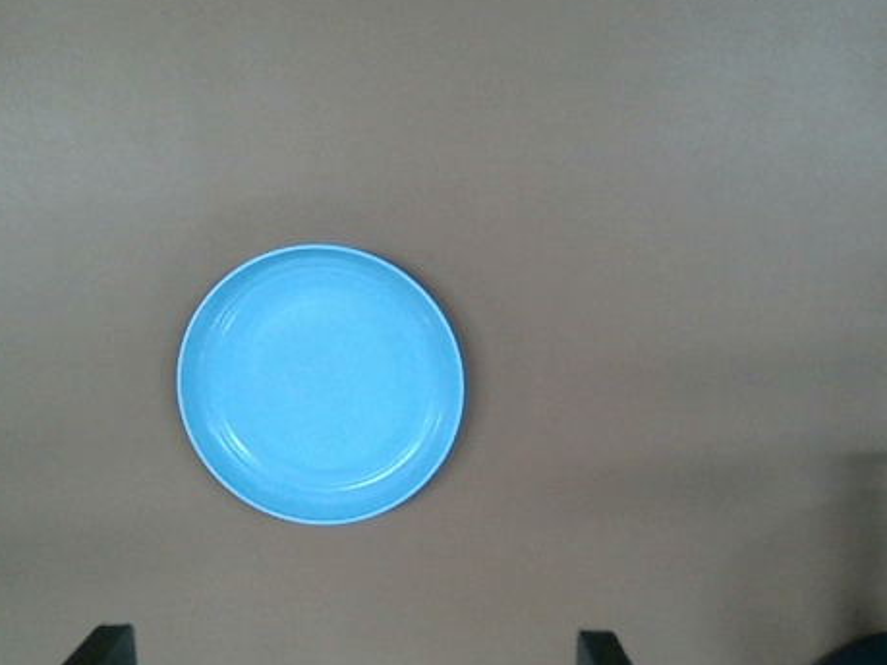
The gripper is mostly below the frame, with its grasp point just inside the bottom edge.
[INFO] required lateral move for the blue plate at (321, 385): left
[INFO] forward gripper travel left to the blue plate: 0.380 m
